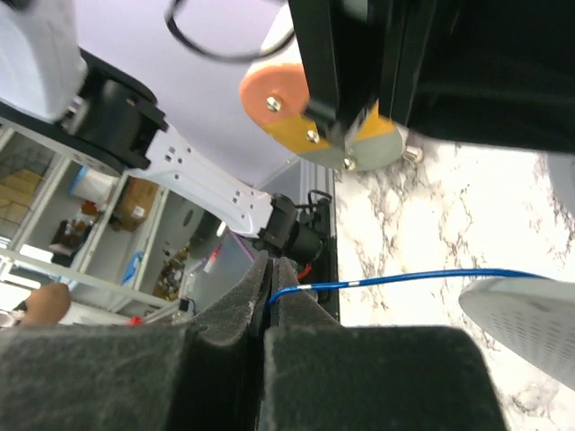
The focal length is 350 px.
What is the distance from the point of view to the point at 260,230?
0.506 m

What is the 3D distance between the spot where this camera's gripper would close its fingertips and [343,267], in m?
0.412

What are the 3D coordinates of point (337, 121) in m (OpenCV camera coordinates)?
(0.014, -0.028, 0.103)

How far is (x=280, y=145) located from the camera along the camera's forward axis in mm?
813

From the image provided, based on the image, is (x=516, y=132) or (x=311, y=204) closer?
(x=516, y=132)

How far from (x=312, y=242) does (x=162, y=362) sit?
0.544 metres

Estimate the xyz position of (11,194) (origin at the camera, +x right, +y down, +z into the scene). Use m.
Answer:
(-1.496, -0.127, 1.865)

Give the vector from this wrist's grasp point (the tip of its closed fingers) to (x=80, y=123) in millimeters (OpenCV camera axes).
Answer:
(-196, -110, 185)

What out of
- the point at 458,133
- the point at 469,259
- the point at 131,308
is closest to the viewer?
the point at 458,133

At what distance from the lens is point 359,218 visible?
56.4 centimetres

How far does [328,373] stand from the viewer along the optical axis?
0.030 meters

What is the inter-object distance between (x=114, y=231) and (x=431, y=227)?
2538mm

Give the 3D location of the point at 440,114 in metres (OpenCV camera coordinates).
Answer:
(0.046, -0.032, 0.107)

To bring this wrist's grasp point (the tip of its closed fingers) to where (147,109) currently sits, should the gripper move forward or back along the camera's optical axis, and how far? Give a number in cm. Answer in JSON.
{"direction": "forward", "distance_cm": 21.6}

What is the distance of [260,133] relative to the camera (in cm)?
78.5

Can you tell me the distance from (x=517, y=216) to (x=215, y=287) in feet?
2.153

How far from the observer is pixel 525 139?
0.329 feet

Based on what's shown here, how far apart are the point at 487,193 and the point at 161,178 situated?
1.261ft

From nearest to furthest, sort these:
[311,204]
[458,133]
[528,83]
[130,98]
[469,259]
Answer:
[528,83], [458,133], [130,98], [469,259], [311,204]

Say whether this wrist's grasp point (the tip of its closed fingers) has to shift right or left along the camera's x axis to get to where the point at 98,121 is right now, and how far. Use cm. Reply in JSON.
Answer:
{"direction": "left", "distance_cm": 18.0}

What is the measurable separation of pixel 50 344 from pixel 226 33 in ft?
2.207

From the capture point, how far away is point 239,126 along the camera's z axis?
0.772 metres

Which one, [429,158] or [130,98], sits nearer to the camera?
[130,98]

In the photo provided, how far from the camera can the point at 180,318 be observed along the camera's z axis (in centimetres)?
90.5

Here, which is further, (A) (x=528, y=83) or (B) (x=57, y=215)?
(B) (x=57, y=215)

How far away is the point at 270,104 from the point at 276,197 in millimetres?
132

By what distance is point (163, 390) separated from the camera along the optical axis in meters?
0.030
